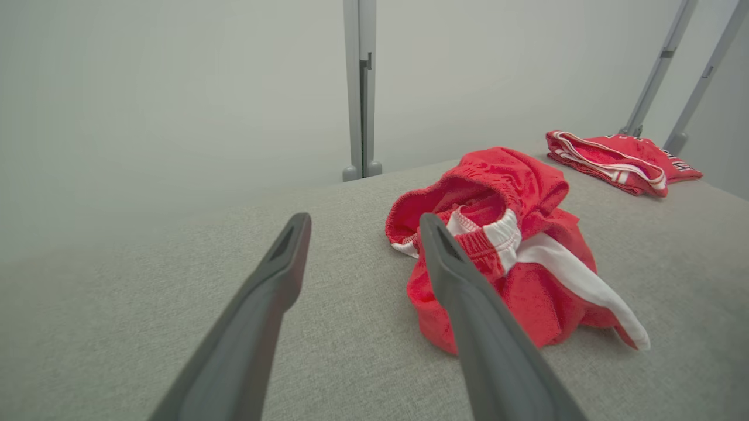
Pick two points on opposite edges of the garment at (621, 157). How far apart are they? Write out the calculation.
True span ≈ 18.8 cm
Edges: (558, 130), (675, 181)
Apparent span = √((675 - 558)² + (181 - 130)²) = 128 px
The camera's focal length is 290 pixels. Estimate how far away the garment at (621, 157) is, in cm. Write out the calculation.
Distance from the camera = focal length · true span / apparent span = 290 · 18.8 / 128 = 42.6 cm
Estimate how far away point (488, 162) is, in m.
0.235
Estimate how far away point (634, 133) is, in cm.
104.6
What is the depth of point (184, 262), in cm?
29.8
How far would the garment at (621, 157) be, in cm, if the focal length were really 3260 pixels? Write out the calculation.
Distance from the camera = focal length · true span / apparent span = 3260 · 18.8 / 128 = 478.8 cm
